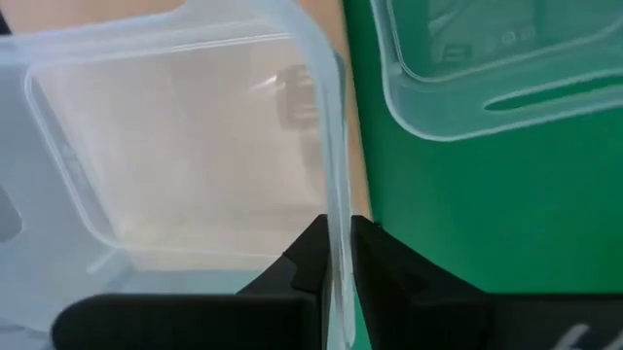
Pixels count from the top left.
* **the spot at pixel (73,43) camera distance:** 8 inches
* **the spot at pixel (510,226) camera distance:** 9 inches
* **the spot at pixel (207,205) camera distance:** 9 inches
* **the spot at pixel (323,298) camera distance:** 3 inches
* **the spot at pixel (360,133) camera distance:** 9 inches
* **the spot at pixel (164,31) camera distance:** 7 inches
